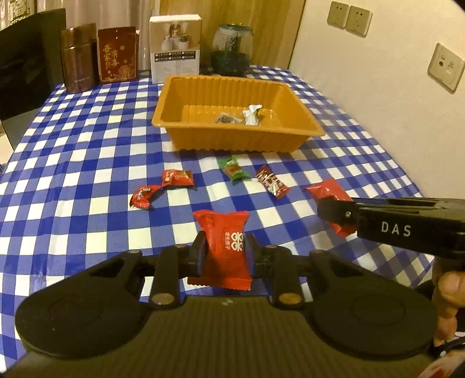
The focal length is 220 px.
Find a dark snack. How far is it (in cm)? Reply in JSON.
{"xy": [265, 176], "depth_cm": 30.7}
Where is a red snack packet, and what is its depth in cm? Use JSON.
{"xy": [225, 268], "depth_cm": 13.7}
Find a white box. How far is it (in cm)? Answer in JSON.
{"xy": [175, 36], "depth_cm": 44.2}
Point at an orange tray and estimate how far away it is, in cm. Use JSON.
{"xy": [189, 105], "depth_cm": 44.8}
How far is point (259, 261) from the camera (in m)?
0.10
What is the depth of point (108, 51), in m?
0.43
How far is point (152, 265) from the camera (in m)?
0.09
